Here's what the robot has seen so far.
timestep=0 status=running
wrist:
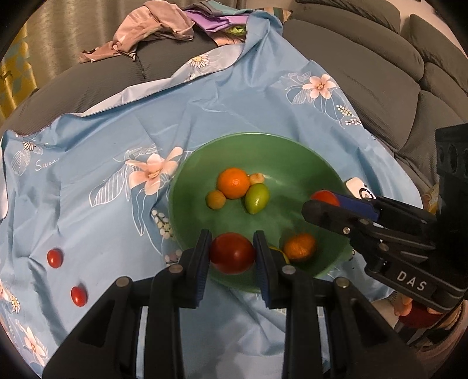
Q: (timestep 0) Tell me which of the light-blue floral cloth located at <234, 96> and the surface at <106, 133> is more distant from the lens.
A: the light-blue floral cloth located at <234, 96>
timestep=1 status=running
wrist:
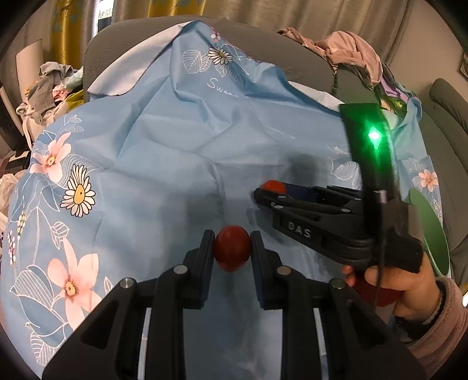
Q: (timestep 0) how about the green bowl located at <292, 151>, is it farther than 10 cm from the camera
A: yes
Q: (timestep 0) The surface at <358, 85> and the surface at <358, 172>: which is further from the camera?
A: the surface at <358, 85>
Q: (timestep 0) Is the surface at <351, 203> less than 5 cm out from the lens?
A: no
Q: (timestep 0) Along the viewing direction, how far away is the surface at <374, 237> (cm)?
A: 7.6 cm
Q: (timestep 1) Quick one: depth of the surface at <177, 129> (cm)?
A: 26.0 cm
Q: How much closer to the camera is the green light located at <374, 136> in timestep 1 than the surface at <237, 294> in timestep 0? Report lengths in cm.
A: 9.9 cm
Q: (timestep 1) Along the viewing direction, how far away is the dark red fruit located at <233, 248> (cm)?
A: 10.3 cm
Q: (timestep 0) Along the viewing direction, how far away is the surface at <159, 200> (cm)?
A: 22.5 cm
